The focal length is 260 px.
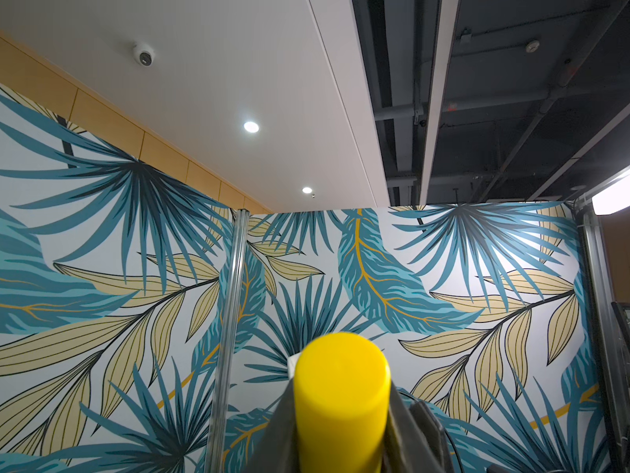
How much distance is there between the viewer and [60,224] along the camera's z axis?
51.8 cm

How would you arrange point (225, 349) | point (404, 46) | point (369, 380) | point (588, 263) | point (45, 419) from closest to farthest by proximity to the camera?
point (369, 380) → point (45, 419) → point (588, 263) → point (225, 349) → point (404, 46)

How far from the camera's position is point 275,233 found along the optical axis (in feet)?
3.072

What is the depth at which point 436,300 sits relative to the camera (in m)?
0.715

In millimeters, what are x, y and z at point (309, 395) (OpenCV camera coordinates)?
(-1, 36, 65)

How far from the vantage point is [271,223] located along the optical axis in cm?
94.8

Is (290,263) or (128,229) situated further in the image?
(290,263)

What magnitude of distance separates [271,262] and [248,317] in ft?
0.607

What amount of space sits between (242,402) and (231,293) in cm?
31.6

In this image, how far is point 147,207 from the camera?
674 millimetres

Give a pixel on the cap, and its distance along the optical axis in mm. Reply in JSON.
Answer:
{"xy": [340, 401], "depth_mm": 63}

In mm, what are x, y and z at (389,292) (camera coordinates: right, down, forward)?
(220, 153, 761)

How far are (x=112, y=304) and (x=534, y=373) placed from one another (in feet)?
3.226

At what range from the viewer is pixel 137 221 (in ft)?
2.135

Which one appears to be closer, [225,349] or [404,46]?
[225,349]

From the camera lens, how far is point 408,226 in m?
0.783

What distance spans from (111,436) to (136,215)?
43.1cm

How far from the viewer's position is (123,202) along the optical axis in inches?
24.57
